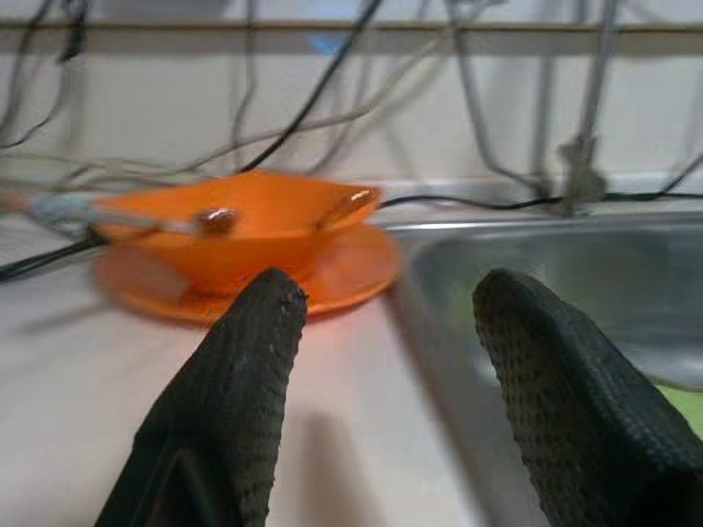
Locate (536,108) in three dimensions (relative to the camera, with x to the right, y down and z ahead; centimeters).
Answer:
(21.5, -18.7, 52.5)

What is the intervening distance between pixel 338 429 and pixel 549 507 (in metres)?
0.127

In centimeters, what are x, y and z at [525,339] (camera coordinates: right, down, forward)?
(3.0, 1.3, 7.9)

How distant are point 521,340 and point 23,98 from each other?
556 mm

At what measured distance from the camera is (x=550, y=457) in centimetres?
7.0

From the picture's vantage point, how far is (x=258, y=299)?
3.28 inches

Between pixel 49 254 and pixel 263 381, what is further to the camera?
pixel 49 254

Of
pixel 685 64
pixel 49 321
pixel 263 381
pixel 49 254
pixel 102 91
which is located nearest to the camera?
pixel 263 381

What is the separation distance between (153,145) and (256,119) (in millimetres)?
117

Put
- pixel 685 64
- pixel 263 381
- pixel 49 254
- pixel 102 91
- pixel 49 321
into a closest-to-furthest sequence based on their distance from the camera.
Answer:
pixel 263 381 < pixel 49 321 < pixel 49 254 < pixel 102 91 < pixel 685 64

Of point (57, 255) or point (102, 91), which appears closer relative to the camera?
point (57, 255)

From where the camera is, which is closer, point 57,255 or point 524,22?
point 57,255

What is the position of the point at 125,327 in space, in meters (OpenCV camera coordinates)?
(-0.145, 0.039, 0.277)

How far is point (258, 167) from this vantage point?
51.2 cm

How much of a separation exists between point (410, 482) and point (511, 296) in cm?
10.5

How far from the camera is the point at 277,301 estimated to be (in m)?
0.085

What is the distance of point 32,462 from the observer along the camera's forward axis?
173 millimetres

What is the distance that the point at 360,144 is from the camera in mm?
518

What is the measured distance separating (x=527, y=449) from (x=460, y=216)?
0.448 metres

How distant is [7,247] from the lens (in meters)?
0.416

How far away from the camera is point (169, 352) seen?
0.817ft

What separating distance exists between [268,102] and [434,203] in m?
0.223

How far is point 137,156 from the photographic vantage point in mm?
482
